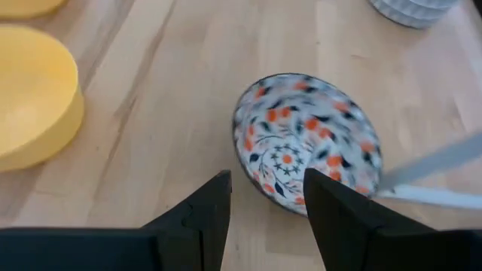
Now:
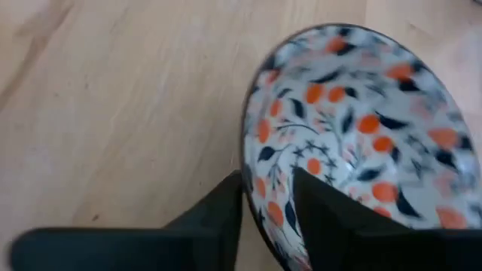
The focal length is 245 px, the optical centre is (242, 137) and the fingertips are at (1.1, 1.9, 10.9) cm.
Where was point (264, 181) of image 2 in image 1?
[257, 173]
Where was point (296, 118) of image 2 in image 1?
[266, 132]
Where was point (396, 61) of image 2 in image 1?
[311, 85]
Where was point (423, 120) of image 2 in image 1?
[339, 111]
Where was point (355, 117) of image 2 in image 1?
[302, 122]
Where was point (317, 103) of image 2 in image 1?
[276, 120]
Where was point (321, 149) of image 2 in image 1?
[289, 147]
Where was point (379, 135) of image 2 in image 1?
[320, 128]
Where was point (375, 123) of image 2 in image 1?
[315, 122]
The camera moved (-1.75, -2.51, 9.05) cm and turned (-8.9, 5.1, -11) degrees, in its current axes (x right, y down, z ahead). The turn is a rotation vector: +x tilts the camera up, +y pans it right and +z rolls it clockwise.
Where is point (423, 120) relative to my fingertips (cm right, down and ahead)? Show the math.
Match in image 1: (339, 111)
Lens distortion: small
Corrected for the turn = (339, 111) rotated by (8.9, -5.1, 11) degrees = (323, 90)
Shift in x = 323 - 423 = -100 px
Pixels from centre = 323 - 242 = 81 px
Depth = (focal length × move right - pixels from centre × move ahead) / shift = (245 × (-1.75) - 81 × 9.05) / (-100) = (-428.75 - 733.05) / (-100) = -1161.8 / (-100) = 11.6 cm
Right of the camera = (x - centre x) × depth / focal length = (423 - 242) × 11.6 / 245 = 8.6 cm
Down from the camera = (y - centre y) × depth / focal length = (120 - 137) × 11.6 / 245 = -0.8 cm
From the fingertips = (right, down, depth) - fingertips = (8.6, -0.8, 11.6) - (1.1, 1.9, 10.9) = (7.5, -2.7, 0.7) cm
Between the fingers? no
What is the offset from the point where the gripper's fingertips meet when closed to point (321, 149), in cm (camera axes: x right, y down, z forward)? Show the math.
Match in image 1: (289, 147)
Lens distortion: small
Corrected for the turn = (289, 147) rotated by (8.9, -5.1, 11) degrees = (268, 116)
Shift in x = 268 - 321 = -53 px
Pixels from centre = 268 - 242 = 26 px
Depth = (focal length × move right - pixels from centre × move ahead) / shift = (245 × (-1.75) - 26 × 9.05) / (-53) = (-428.75 - 235.3) / (-53) = -664.05 / (-53) = 12.5 cm
Right of the camera = (x - centre x) × depth / focal length = (321 - 242) × 12.5 / 245 = 4.0 cm
Down from the camera = (y - centre y) × depth / focal length = (149 - 137) × 12.5 / 245 = 0.6 cm
From the fingertips = (right, down, depth) - fingertips = (4.0, 0.6, 12.5) - (1.1, 1.9, 10.9) = (2.9, -1.3, 1.6) cm
Between the fingers? no
